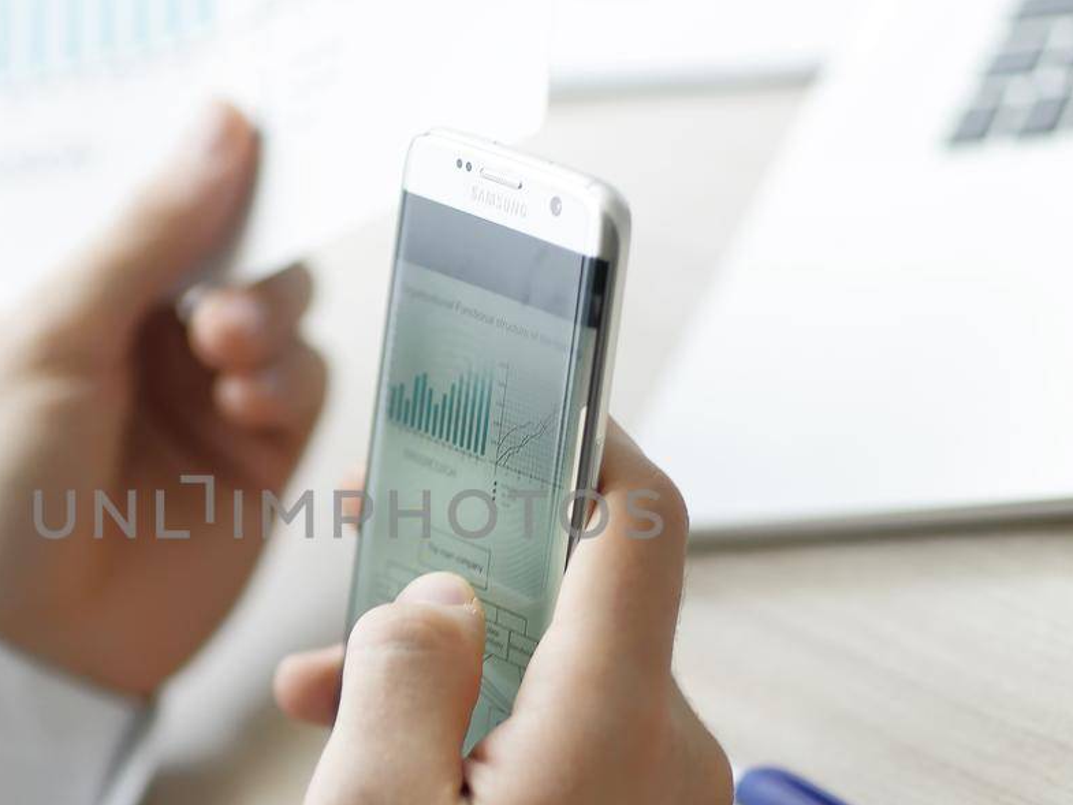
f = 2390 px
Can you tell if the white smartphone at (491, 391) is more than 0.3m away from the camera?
yes
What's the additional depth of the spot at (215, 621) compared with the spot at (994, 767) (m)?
0.135
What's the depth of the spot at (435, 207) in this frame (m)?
0.529
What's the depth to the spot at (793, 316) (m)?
0.622
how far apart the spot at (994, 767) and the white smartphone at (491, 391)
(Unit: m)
0.142
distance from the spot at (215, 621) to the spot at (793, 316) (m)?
0.181
